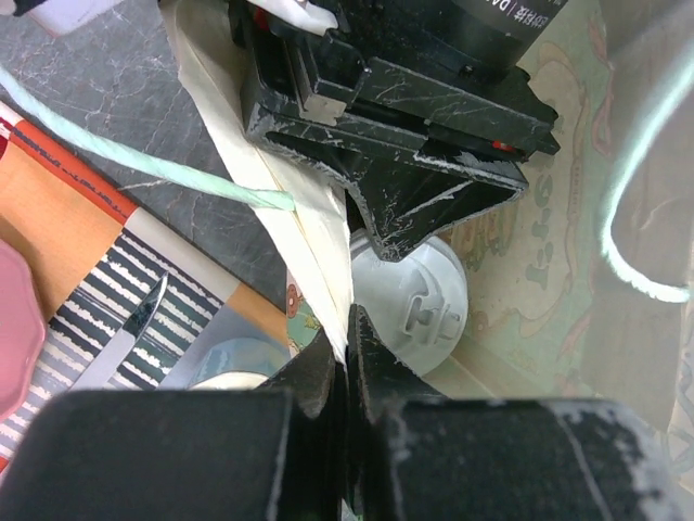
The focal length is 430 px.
Prompt: camera to pixel [522, 73] distance pls
Give it in cm. Leave out the unit.
Response: 13.9

Prompt: Given pixel [383, 64] and pixel [91, 55], return the one closer to the camera.
Response: pixel [383, 64]

Prompt: Of pixel [110, 270] and pixel [358, 150], which sits deeper in the scene?
Response: pixel [110, 270]

